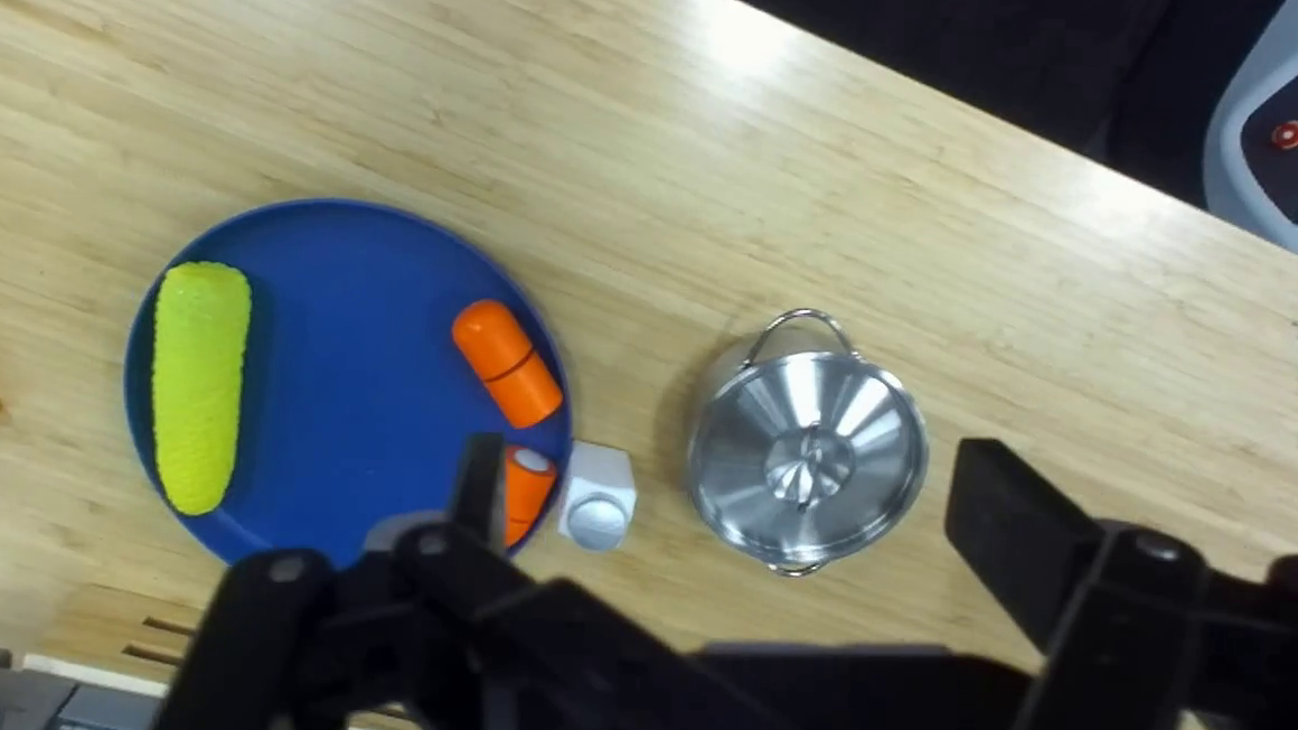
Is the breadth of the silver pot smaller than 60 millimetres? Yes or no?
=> No
